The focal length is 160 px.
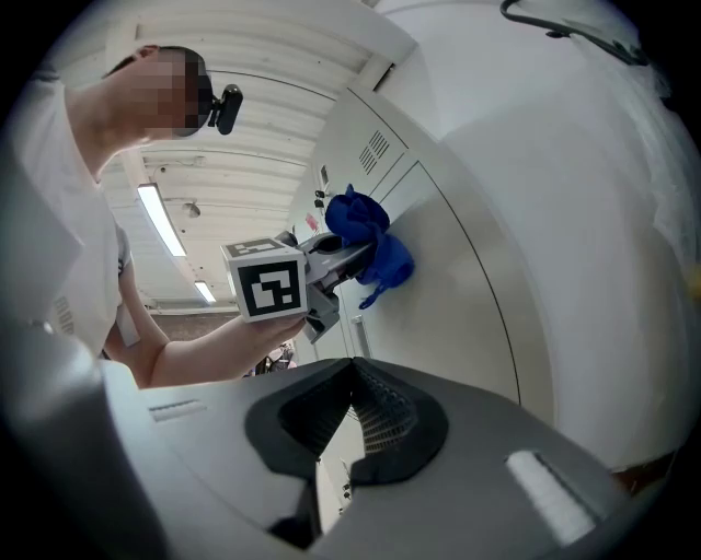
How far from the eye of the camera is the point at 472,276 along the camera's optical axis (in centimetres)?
13.4

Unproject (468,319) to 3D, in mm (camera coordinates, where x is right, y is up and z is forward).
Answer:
(111, -40, 137)

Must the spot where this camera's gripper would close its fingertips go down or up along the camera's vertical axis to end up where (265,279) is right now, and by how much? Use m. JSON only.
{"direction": "up", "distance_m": 0.052}

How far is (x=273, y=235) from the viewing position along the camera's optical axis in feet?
8.040

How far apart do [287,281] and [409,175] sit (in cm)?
19.7

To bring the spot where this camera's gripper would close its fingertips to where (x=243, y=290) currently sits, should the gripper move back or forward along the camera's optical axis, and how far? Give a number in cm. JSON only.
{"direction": "forward", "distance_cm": 2.1}

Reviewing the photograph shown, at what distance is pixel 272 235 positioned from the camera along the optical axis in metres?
2.443

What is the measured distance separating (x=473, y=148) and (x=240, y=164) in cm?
196.4

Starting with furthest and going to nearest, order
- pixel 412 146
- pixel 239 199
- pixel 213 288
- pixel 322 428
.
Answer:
pixel 213 288
pixel 239 199
pixel 412 146
pixel 322 428

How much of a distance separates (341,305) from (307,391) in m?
0.291

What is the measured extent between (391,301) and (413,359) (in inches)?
3.27

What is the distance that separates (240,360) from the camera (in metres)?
0.178

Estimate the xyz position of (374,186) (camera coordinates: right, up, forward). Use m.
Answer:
(0.036, 0.153, 0.252)

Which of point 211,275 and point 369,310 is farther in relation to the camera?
point 211,275

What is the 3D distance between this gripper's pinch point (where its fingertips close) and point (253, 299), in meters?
0.093

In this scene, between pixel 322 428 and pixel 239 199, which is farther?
pixel 239 199

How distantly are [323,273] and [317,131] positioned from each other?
5.728 feet

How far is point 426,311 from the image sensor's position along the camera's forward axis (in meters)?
0.178

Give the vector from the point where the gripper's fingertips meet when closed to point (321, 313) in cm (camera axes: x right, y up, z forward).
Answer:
(-2.8, 1.4, 7.6)

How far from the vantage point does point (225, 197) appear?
152.7 cm

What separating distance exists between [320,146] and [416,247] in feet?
1.778

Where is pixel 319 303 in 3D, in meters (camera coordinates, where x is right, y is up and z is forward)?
(-0.036, -0.027, 0.175)

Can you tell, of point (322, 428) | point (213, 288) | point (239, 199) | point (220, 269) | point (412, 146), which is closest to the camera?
point (322, 428)

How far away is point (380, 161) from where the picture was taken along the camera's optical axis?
9.21 inches

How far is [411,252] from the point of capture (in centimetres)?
19.6

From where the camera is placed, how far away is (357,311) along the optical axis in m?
0.302
